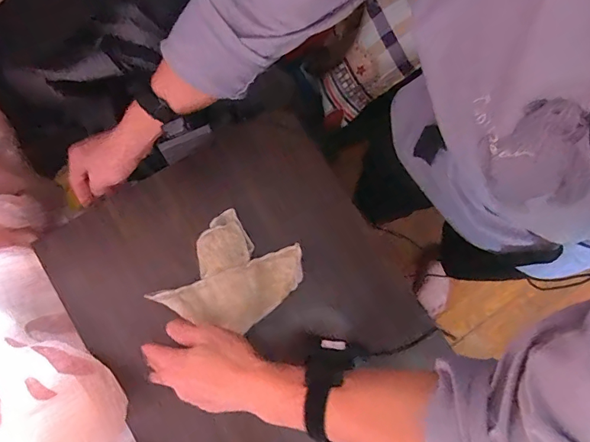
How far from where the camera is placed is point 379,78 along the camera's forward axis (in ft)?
2.764

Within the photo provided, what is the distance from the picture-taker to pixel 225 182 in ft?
2.518

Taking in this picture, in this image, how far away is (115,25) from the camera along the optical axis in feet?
1.889

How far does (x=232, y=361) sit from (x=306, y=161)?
1.566 feet

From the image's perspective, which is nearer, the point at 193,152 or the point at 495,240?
the point at 495,240

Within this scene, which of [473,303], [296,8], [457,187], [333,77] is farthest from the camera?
[473,303]

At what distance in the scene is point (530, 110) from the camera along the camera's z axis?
29.6 cm

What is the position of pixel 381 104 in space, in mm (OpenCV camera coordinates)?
(178, -241, 887)

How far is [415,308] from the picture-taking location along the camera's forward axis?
75.5 cm

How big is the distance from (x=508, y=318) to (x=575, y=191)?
1182 millimetres

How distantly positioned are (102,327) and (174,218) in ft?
0.651

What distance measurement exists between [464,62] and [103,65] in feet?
1.510

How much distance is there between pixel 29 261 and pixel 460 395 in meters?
0.564

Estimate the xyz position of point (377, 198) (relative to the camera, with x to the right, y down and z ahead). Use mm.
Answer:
(171, -46, 894)

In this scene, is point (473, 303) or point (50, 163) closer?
point (50, 163)

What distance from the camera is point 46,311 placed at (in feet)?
2.013

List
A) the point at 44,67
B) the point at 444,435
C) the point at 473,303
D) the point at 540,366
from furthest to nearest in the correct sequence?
the point at 473,303 → the point at 44,67 → the point at 444,435 → the point at 540,366

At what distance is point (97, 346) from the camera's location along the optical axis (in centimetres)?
60.3

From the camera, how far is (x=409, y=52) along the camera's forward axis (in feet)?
2.653

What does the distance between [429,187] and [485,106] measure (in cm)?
36.2

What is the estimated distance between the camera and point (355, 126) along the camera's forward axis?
913mm

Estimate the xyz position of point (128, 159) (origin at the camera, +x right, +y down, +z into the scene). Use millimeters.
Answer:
(-213, -78, 549)

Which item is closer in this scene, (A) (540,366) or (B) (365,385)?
(A) (540,366)
